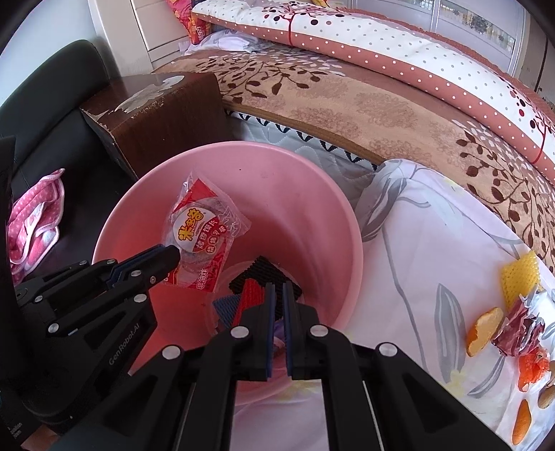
Along the camera's viewing axis, the surface at column 160, row 178 is 0.201m out.
Relative to the surface at column 364, row 313, the surface at column 451, row 189 is further back by 0.047m.
The estimated distance from the surface at column 210, row 83 to the surface at column 453, row 342 is 0.428m.
Between the surface at column 453, row 342 and the surface at column 210, row 83, the nearer to the camera turns out to be the surface at column 453, row 342.
The range from the camera to the surface at column 276, row 81 is 0.339m.
The estimated depth of the surface at column 393, row 126 from the camera is 0.258m.
